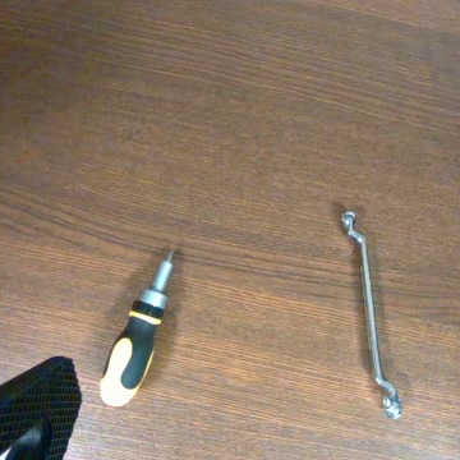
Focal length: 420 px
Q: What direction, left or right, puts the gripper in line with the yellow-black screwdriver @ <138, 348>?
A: left
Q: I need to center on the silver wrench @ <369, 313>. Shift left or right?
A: right
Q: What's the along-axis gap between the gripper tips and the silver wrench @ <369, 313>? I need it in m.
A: roughly 0.197 m
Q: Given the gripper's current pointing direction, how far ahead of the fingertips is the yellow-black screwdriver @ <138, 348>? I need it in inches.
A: roughly 6.3 in
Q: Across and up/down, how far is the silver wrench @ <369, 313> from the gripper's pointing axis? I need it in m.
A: right: 0.074 m; down: 0.132 m
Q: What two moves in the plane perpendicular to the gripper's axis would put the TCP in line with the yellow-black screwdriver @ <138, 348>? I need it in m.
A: left: 0.100 m; down: 0.136 m
